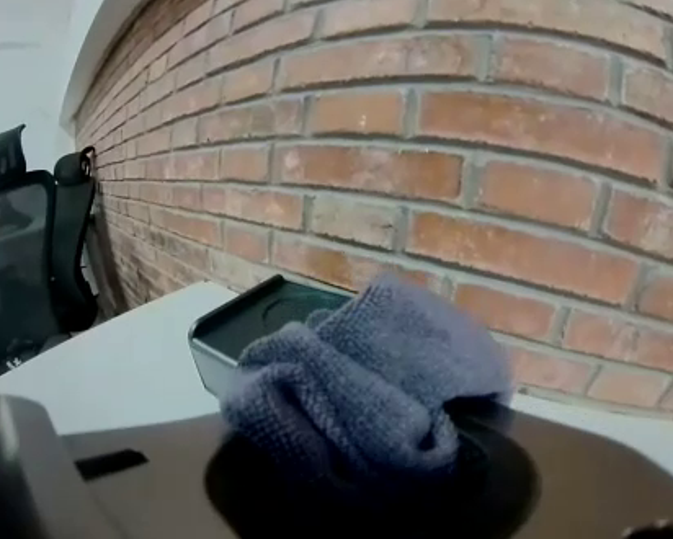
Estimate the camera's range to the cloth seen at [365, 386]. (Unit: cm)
Estimated at 6.7 cm.

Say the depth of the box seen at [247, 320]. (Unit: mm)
It's 243 mm away.

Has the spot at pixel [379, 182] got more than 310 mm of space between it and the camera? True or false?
False

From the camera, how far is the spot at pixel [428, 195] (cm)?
Approximately 21.7 cm.

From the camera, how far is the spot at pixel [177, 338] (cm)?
That's 31.7 cm.

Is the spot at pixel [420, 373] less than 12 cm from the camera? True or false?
True

